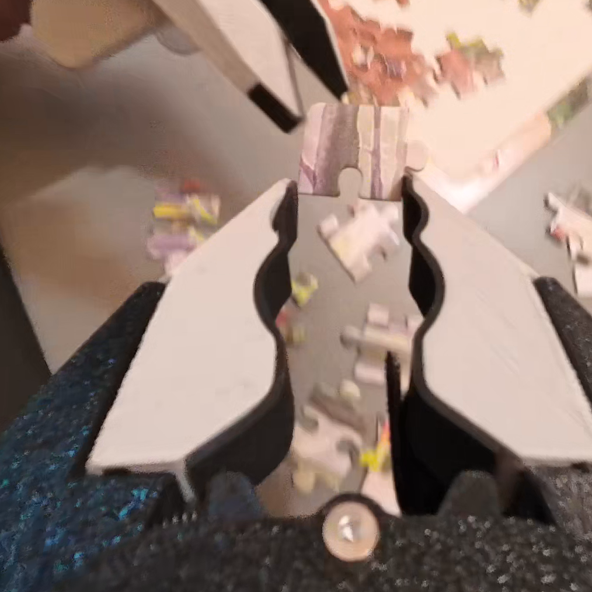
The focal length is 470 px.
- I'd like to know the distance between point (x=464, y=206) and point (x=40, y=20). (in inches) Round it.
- I get 8 in.
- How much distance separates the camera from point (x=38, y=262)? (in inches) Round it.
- About 9 in from the camera.
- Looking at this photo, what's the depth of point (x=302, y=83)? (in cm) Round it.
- It's roughly 25 cm from the lens.
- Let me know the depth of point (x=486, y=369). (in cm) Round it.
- Approximately 7 cm.
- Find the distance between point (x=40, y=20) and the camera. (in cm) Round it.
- Roughly 13 cm from the viewpoint.
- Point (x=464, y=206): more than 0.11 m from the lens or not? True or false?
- True
